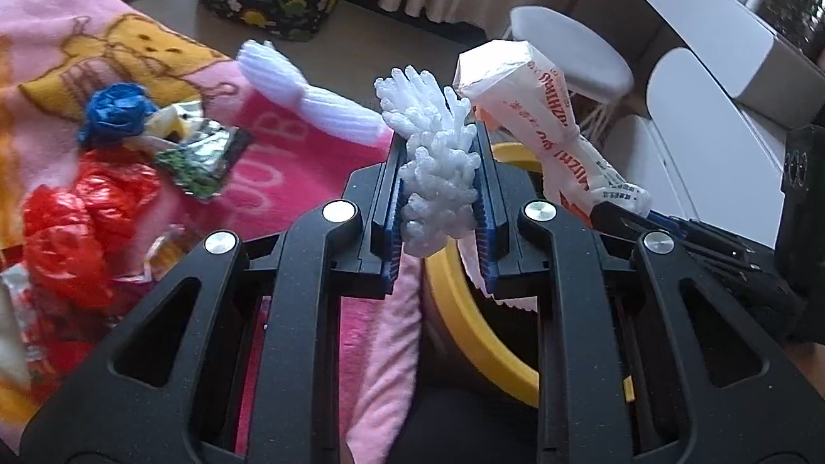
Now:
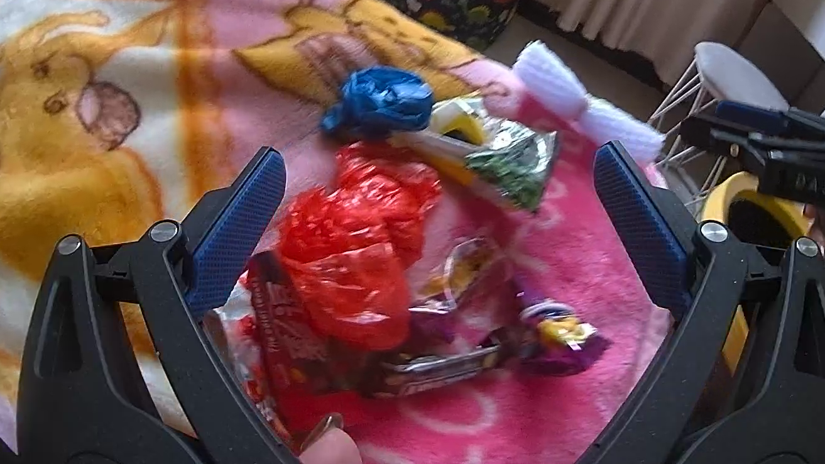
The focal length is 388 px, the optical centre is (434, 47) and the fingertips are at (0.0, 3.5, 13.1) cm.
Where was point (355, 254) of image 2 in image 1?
[54, 230]
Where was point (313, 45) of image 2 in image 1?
[73, 71]
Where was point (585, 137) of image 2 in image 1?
[309, 124]
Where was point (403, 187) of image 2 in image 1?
[114, 183]
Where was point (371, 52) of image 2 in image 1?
[116, 70]
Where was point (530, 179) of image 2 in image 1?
[202, 171]
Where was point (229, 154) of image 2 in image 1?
[17, 172]
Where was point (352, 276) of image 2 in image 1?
[51, 245]
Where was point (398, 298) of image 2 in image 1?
[91, 266]
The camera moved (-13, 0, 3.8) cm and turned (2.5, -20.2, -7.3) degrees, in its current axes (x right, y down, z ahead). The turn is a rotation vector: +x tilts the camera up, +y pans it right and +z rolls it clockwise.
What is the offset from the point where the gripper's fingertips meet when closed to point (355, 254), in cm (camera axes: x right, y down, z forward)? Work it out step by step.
In image 1: (54, 230)
Lens distortion: too large to triangulate
Depth ≈ 12.9 cm
Right of the camera ≈ -3.0 cm
Down from the camera ≈ 7.8 cm
Offset = (right, down, depth) - fingertips = (-3.0, 7.8, 12.9) - (0.0, 3.5, 13.1) = (-3.0, 4.3, -0.2) cm
Between the fingers? no
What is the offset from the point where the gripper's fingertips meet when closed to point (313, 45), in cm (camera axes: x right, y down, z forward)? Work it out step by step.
In image 1: (73, 71)
Lens distortion: too large to triangulate
Depth ≈ 28.6 cm
Right of the camera ≈ -9.2 cm
Down from the camera ≈ -0.1 cm
Offset = (right, down, depth) - fingertips = (-9.2, -0.1, 28.6) - (0.0, 3.5, 13.1) = (-9.2, -3.6, 15.5) cm
Between the fingers? no
